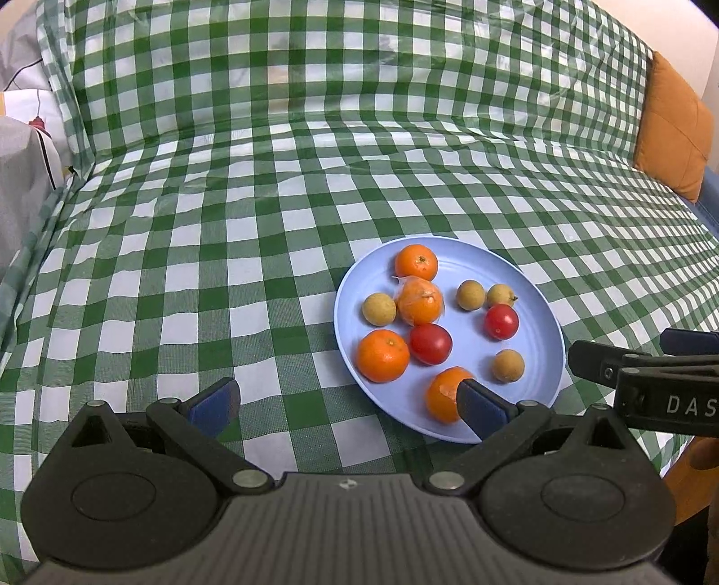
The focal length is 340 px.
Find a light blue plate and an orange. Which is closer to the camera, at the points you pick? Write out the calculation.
Light blue plate: at (538, 340), depth ≈ 27.0 cm
Orange: at (383, 352), depth ≈ 23.2 cm
Depths: 23.2 < 27.0
Closer: orange
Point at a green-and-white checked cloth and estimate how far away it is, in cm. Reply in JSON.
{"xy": [250, 145], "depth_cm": 44.2}
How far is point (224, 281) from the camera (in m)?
0.29
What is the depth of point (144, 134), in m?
0.42
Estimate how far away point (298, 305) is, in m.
0.29
